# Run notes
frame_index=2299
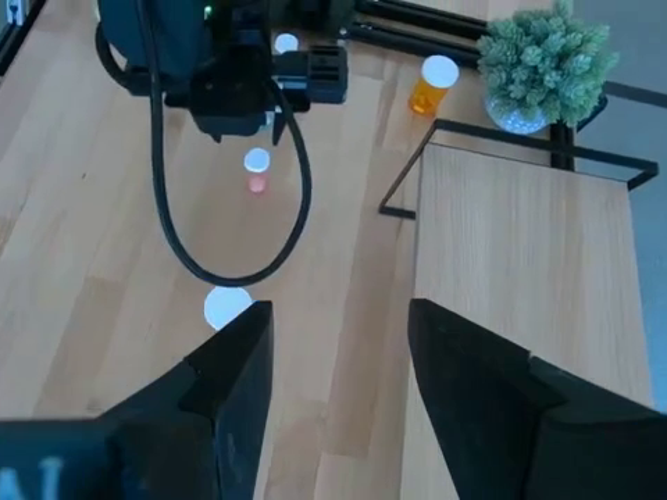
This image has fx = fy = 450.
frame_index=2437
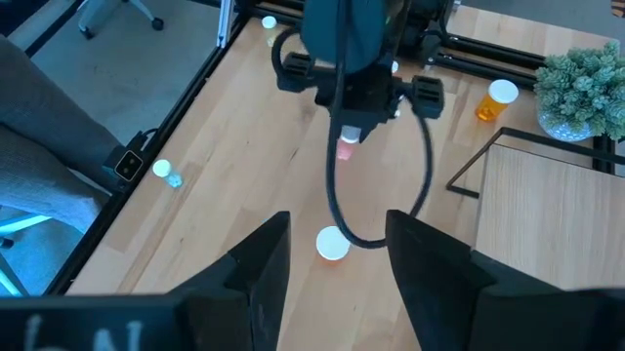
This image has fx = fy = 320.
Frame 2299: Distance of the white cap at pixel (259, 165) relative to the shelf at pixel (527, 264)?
As the crow flies, the shelf at pixel (527, 264) to the white cap at pixel (259, 165) is 27.7 cm.

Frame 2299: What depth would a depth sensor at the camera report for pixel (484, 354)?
The distance between the lens and pixel (484, 354) is 7.9 cm.

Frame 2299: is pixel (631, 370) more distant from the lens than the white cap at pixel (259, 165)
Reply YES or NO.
NO

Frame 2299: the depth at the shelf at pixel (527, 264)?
The range from the camera to the shelf at pixel (527, 264) is 39.0 cm.

